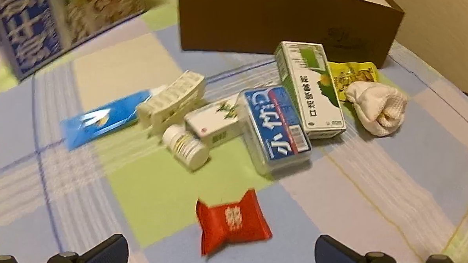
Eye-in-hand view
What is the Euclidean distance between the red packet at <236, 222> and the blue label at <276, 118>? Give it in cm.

11.3 cm

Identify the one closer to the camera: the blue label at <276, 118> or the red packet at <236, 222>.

the red packet

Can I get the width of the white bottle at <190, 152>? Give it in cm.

2.7 cm

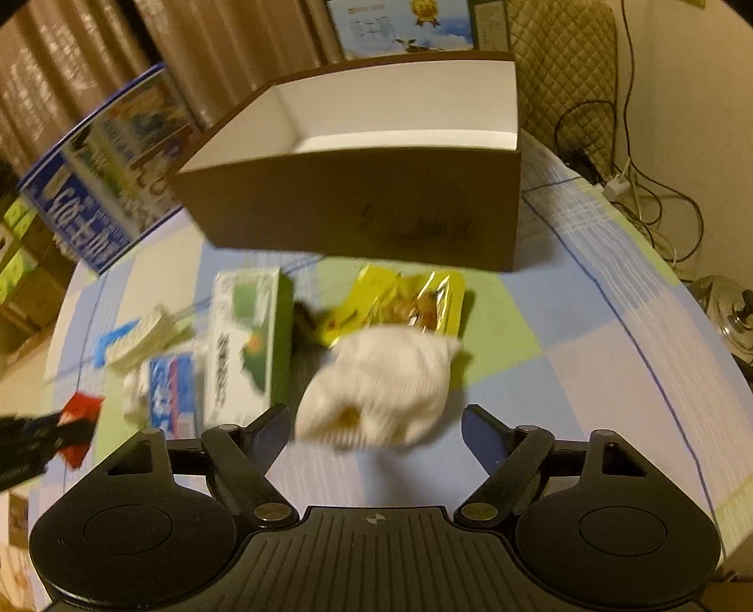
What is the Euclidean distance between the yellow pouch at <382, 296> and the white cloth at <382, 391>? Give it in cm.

10.9 cm

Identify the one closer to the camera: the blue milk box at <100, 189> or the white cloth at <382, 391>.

the white cloth

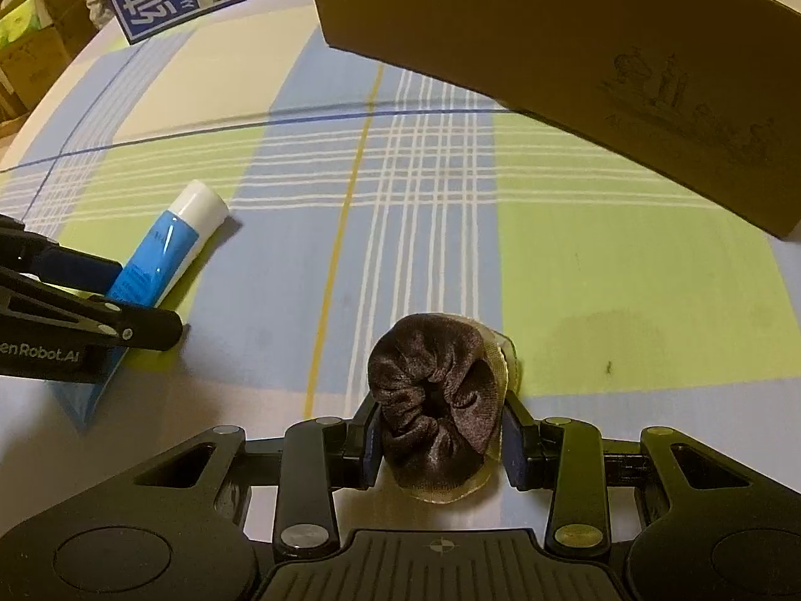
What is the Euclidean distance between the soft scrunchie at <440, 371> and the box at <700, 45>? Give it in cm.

17.5 cm

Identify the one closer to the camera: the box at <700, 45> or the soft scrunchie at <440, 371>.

the soft scrunchie

